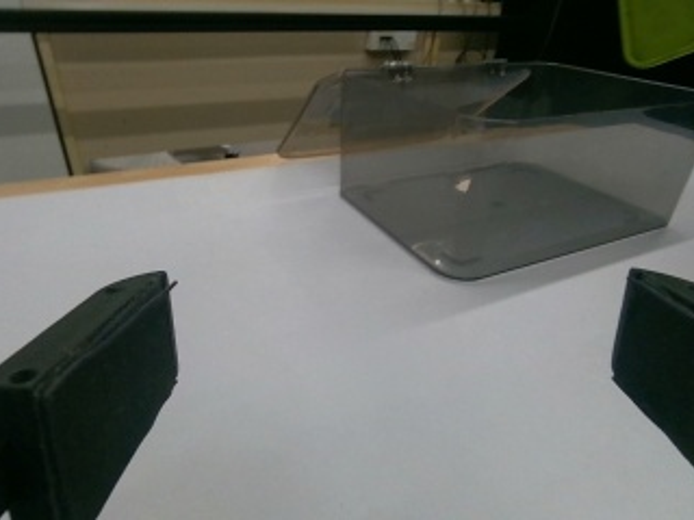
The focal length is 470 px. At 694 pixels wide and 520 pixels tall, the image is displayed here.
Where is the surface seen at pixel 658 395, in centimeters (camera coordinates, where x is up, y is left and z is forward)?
(-2.3, -5.3, 8.1)

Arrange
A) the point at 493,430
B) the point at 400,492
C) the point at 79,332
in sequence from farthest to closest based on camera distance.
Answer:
the point at 493,430, the point at 400,492, the point at 79,332

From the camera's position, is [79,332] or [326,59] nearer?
[79,332]

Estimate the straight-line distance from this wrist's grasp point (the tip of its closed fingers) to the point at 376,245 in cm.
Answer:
21.2

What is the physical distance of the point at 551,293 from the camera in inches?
11.08

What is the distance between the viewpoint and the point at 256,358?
0.223 meters

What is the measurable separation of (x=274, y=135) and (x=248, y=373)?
143.5 centimetres

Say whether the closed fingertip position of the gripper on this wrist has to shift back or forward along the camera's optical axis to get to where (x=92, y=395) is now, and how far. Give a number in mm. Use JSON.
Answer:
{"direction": "back", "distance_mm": 49}

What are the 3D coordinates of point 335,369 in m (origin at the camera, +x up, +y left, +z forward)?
(-0.051, 0.006, 0.218)

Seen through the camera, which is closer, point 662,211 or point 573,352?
point 573,352

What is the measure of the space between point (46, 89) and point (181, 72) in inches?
13.50

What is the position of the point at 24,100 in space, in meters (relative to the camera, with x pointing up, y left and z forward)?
(0.401, 0.810, 1.168)

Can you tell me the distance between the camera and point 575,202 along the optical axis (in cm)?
29.8

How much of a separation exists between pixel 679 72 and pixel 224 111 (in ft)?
4.058

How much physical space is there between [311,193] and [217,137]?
118.6 cm

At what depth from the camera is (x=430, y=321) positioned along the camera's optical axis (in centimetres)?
25.3

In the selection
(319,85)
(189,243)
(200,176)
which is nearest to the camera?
(189,243)

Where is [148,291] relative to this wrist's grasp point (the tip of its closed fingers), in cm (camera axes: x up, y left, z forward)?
(0.2, 4.3, -3.2)

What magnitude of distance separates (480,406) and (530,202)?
0.434 feet

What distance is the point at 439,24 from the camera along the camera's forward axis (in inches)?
52.25

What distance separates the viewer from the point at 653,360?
0.265ft

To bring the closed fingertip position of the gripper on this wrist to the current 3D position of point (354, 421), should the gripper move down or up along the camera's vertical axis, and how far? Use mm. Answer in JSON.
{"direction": "down", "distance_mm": 59}

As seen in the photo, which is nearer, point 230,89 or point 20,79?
point 20,79

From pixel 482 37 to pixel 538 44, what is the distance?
0.985 feet

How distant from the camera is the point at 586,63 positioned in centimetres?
137.8

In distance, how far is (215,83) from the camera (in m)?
1.393

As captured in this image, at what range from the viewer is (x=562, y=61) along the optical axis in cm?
140.5
